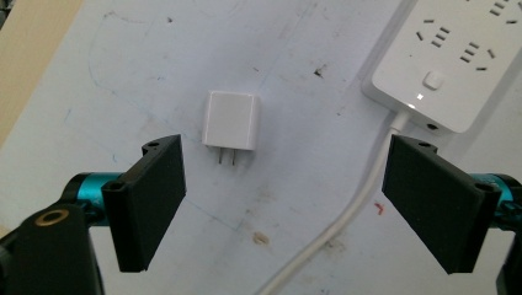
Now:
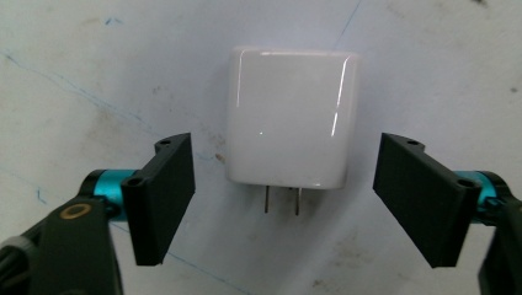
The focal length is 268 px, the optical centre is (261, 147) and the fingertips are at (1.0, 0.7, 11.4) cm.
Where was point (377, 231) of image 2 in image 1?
[278, 182]
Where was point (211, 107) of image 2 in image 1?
[200, 117]
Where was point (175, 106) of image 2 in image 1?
[184, 116]
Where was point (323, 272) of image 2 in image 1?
[250, 204]
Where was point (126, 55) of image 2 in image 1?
[164, 93]
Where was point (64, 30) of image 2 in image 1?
[139, 81]
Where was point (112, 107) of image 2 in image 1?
[155, 116]
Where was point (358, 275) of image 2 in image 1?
[269, 207]
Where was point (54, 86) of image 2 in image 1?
[130, 105]
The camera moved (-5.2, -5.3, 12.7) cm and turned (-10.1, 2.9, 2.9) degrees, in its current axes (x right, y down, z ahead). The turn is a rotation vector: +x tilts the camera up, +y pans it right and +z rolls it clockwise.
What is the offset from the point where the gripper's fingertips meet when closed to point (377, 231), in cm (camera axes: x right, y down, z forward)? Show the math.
Same point in image 1: (278, 182)
Lens distortion: small
Corrected for the turn = (278, 182) rotated by (10.1, -2.9, -2.9) degrees = (265, 134)
Parallax in x = 265 - 377 = -112 px
Pixels from centre = 265 - 261 = 4 px
Depth = (focal length * move right - pixels from centre * move ahead) / parallax = (268 * (-5.2) - 4 * 12.7) / (-112) = (-1393.6 - 50.8) / (-112) = -1444.4 / (-112) = 12.9 cm
Right of the camera = (x - centre x) * depth / focal length = (377 - 261) * 12.9 / 268 = 5.6 cm
Down from the camera = (y - centre y) * depth / focal length = (231 - 147) * 12.9 / 268 = 4.0 cm
From the fingertips = (right, down, depth) - fingertips = (5.6, 4.0, 12.9) - (1.0, 0.7, 11.4) = (4.6, 3.3, 1.5) cm
If I closed now, would that point be between the fingertips? no
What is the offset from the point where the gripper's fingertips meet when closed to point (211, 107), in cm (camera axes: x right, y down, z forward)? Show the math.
Same point in image 1: (200, 117)
Lens distortion: small
Corrected for the turn = (200, 117) rotated by (10.1, -2.9, -2.9) degrees = (180, 71)
Parallax in y = 71 - 107 = -36 px
Pixels from centre = 71 - 147 = -76 px
Depth = (focal length * move down - pixels from centre * move ahead) / parallax = (268 * (-5.3) - (-76) * 12.7) / (-36) = (-1420.4 - (-965.2)) / (-36) = -455.2 / (-36) = 12.6 cm
Right of the camera = (x - centre x) * depth / focal length = (211 - 261) * 12.6 / 268 = -2.4 cm
Down from the camera = (y - centre y) * depth / focal length = (107 - 147) * 12.6 / 268 = -1.9 cm
From the fingertips = (right, down, depth) - fingertips = (-2.4, -1.9, 12.6) - (1.0, 0.7, 11.4) = (-3.4, -2.6, 1.2) cm
If I closed now, would that point be between the fingertips? no
